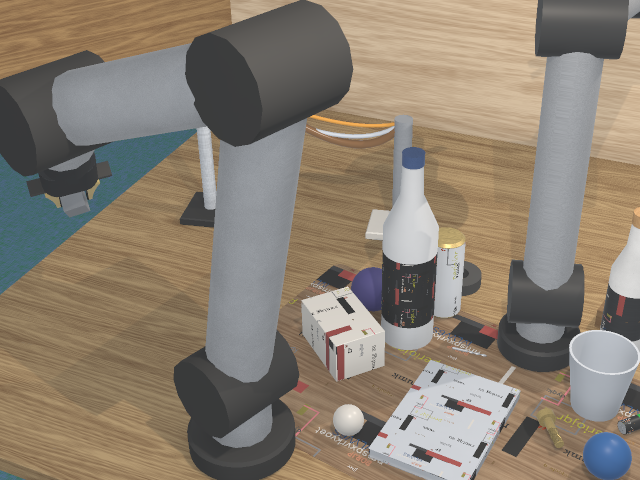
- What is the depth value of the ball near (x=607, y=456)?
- About 1.11 meters.
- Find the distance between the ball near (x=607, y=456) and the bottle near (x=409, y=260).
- About 0.35 meters.
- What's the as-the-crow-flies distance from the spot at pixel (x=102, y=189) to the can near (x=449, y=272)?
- About 2.15 meters.
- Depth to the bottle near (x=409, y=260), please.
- About 1.27 meters.
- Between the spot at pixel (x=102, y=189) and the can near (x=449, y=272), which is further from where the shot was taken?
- The spot at pixel (x=102, y=189).
